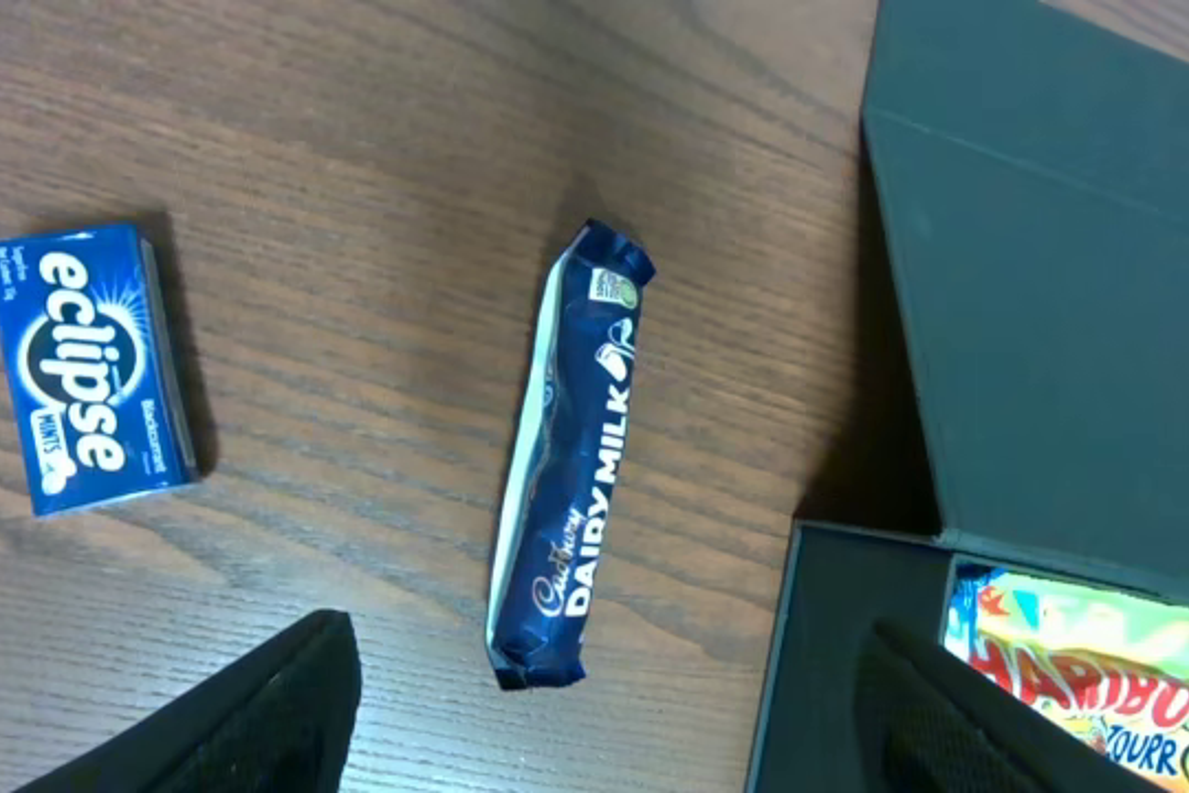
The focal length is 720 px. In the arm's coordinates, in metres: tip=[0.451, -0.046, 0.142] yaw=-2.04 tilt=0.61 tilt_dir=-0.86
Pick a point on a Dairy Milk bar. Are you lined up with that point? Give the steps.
Dairy Milk bar: at (577, 450)
Spot straight below the gripper: (480, 540)
Error right in the image ~ 0.026 m
Error up in the image ~ 0.030 m
Image right, in the arm's axes = (cos(yaw), sin(yaw)) = (cos(-2.04), sin(-2.04)) = (-0.452, -0.892)
Image up, in the arm's axes = (-sin(yaw), cos(yaw)) = (0.892, -0.452)
Move = error right * image right + error up * image up = 0.026 * (-0.452, -0.892) + 0.030 * (0.892, -0.452) = (0.015, -0.037) m
Target = tip + move = (0.451, -0.046) + (0.015, -0.037) = (0.466, -0.083) m
Distance to move = sqrt(0.015**2 + (-0.037)**2) = 0.040 m
Lined up (within 0.02 m)? 0.040 >= 0.02, so no
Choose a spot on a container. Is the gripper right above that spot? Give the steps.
Container: at (1080, 287)
Spot straight below the gripper: (480, 540)
Error right in the image ~ 0.218 m
Error up in the image ~ 0.095 m
Image right, in the arm's axes = (cos(yaw), sin(yaw)) = (cos(-2.04), sin(-2.04)) = (-0.452, -0.892)
Image up, in the arm's axes = (-sin(yaw), cos(yaw)) = (0.892, -0.452)
Move = error right * image right + error up * image up = 0.218 * (-0.452, -0.892) + 0.095 * (0.892, -0.452) = (-0.014, -0.237) m
Target = tip + move = (0.451, -0.046) + (-0.014, -0.237) = (0.437, -0.283) m
Distance to move = sqrt((-0.014)**2 + (-0.237)**2) = 0.237 m
Lined up (within 0.02 m)? 0.237 >= 0.02, so no
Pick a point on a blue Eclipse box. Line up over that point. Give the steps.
Blue Eclipse box: at (89, 364)
Spot straight below the gripper: (480, 540)
Error right in the image ~ -0.111 m
Error up in the image ~ 0.050 m
Image right, in the arm's axes = (cos(yaw), sin(yaw)) = (cos(-2.04), sin(-2.04)) = (-0.452, -0.892)
Image up, in the arm's axes = (-sin(yaw), cos(yaw)) = (0.892, -0.452)
Move = error right * image right + error up * image up = -0.111 * (-0.452, -0.892) + 0.050 * (0.892, -0.452) = (0.095, 0.076) m
Target = tip + move = (0.451, -0.046) + (0.095, 0.076) = (0.546, 0.030) m
Distance to move = sqrt(0.095**2 + 0.076**2) = 0.122 m
Already lined up (within 0.02 m)? 0.122 >= 0.02, so no
